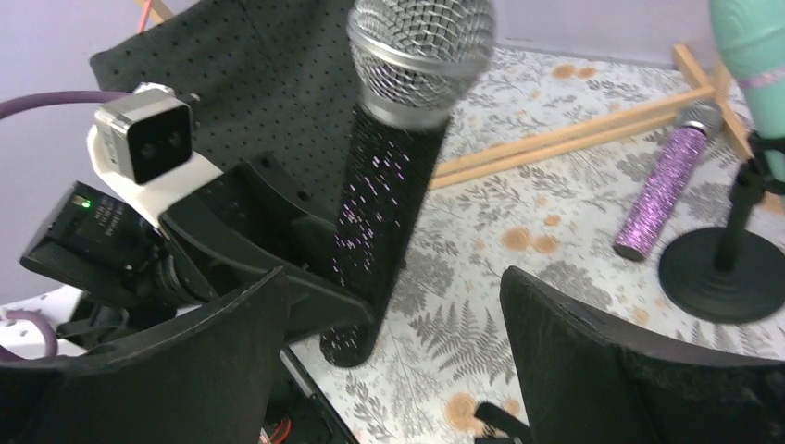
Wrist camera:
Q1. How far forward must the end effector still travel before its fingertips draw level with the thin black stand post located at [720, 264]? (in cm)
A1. roughly 14.8 cm

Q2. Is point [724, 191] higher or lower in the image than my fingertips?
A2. higher

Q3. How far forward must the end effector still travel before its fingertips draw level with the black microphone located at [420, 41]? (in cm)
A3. roughly 4.4 cm

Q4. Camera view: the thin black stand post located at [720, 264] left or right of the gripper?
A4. right

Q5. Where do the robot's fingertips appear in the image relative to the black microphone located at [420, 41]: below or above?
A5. below

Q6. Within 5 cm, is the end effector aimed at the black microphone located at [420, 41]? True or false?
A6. false

